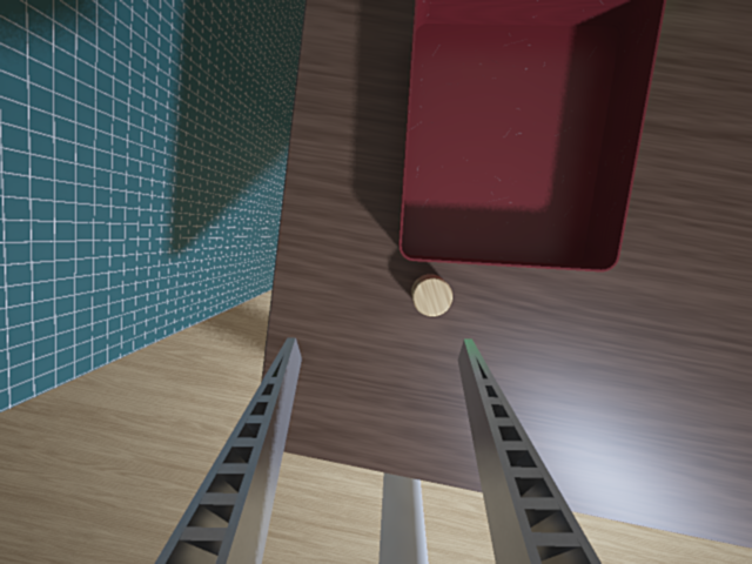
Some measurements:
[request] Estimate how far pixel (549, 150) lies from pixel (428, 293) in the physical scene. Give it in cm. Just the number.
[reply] 15.5
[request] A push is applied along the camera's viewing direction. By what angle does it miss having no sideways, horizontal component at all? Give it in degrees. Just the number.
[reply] 10
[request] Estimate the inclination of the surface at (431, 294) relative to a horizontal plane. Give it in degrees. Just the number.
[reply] 0
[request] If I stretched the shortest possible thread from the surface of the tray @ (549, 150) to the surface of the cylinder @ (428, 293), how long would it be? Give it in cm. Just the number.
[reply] 1.5
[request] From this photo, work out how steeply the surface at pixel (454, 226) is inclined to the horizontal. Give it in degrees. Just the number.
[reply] 0
